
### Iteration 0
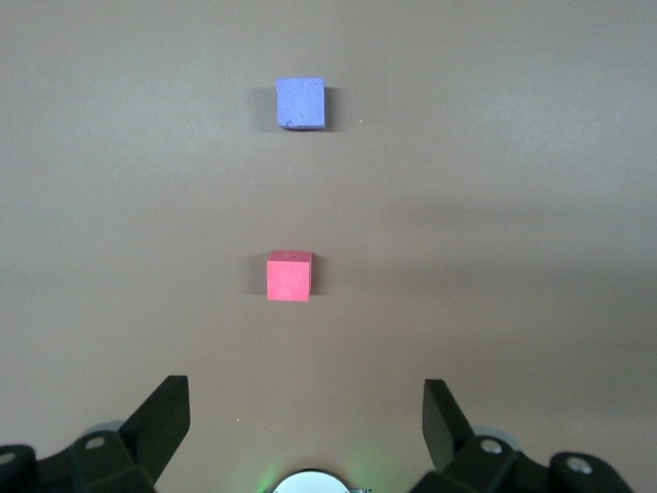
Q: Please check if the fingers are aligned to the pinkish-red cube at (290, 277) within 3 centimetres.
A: No.
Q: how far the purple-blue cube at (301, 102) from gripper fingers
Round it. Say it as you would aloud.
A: Forty-three centimetres.

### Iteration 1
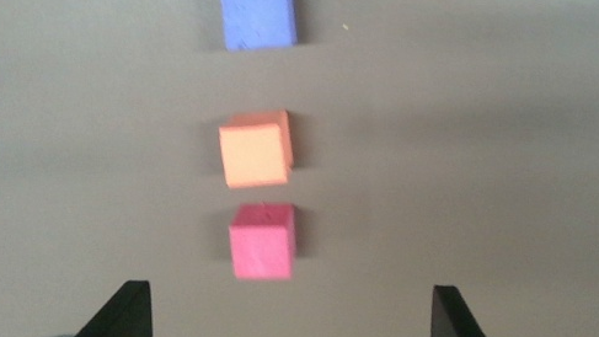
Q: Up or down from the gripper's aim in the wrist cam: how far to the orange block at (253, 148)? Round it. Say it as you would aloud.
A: Up by two centimetres.
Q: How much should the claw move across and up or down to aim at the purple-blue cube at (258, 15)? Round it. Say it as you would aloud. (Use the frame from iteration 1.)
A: Left by five centimetres; up by fourteen centimetres.
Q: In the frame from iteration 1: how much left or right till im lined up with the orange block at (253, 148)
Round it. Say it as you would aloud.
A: Left by six centimetres.
